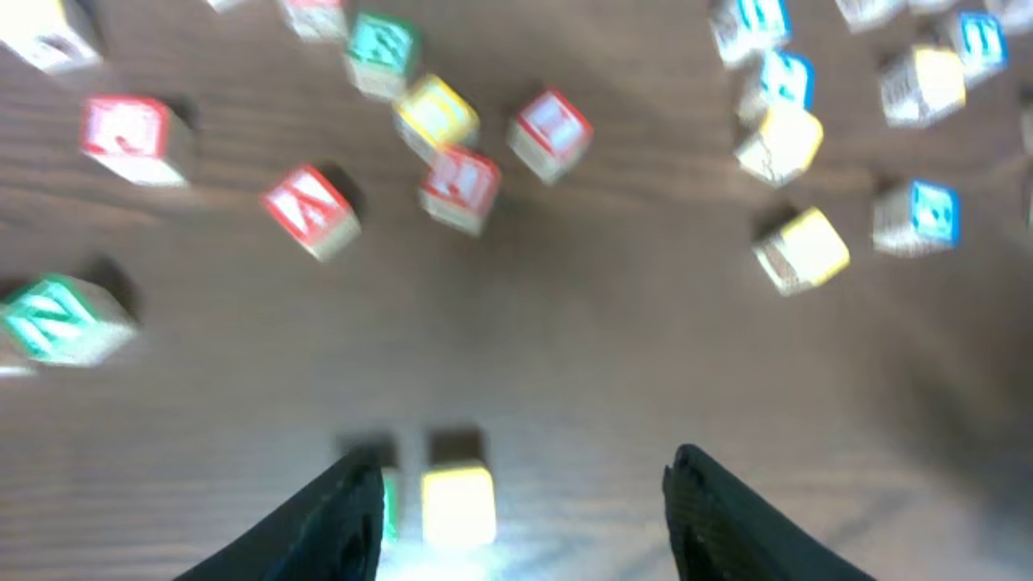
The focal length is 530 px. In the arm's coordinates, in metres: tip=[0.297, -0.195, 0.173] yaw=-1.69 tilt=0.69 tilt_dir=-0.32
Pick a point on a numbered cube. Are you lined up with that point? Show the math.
Numbered cube: at (915, 231)
Where the gripper would land if lowered straight down: (458, 432)
Error right in the picture ≈ 0.256 m
Error up in the picture ≈ 0.114 m
Picture right, in the arm's axes = (cos(yaw), sin(yaw)) = (cos(-1.69), sin(-1.69)) = (-0.119, -0.993)
Picture up, in the arm's axes = (-sin(yaw), cos(yaw)) = (0.993, -0.119)
Move = error right × picture right + error up × picture up = 0.256 × (-0.119, -0.993) + 0.114 × (0.993, -0.119) = (0.083, -0.268) m
New position = tip + move = (0.297, -0.195) + (0.083, -0.268) = (0.380, -0.463) m
Distance to move = √(0.083² + (-0.268)²) = 0.281 m
Lined up (within 0.02 m)? 0.281 ≥ 0.02, so no
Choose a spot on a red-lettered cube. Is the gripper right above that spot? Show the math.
Red-lettered cube: at (551, 129)
Where the gripper would land if lowered straight down: (458, 432)
Error right in the picture ≈ 0.041 m
Error up in the picture ≈ 0.157 m
Picture right, in the arm's axes = (cos(yaw), sin(yaw)) = (cos(-1.69), sin(-1.69)) = (-0.119, -0.993)
Picture up, in the arm's axes = (-sin(yaw), cos(yaw)) = (0.993, -0.119)
Move = error right × picture right + error up × picture up = 0.041 × (-0.119, -0.993) + 0.157 × (0.993, -0.119) = (0.151, -0.059) m
New position = tip + move = (0.297, -0.195) + (0.151, -0.059) = (0.448, -0.254) m
Distance to move = √(0.151² + (-0.059)²) = 0.162 m
Lined up (within 0.02 m)? 0.162 ≥ 0.02, so no
